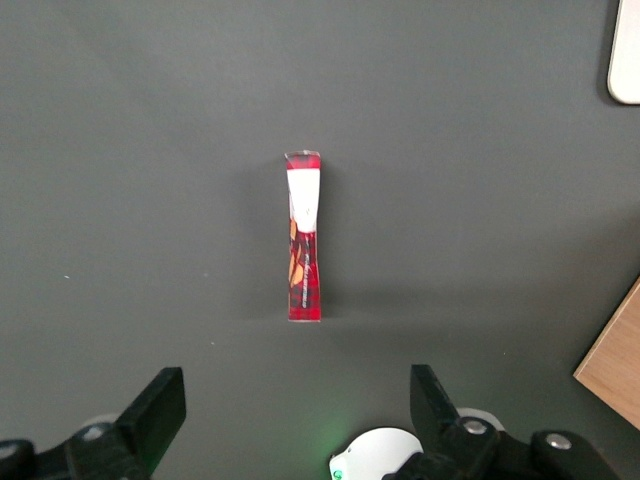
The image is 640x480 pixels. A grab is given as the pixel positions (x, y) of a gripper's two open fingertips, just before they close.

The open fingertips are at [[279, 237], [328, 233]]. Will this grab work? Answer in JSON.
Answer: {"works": true}

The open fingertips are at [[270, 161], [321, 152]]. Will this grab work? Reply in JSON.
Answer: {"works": false, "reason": "off_balance"}

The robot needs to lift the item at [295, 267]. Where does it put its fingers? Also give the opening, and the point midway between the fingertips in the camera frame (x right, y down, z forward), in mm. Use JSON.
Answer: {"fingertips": [[282, 238], [323, 238]], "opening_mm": 53, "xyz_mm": [-25, -8, 498]}

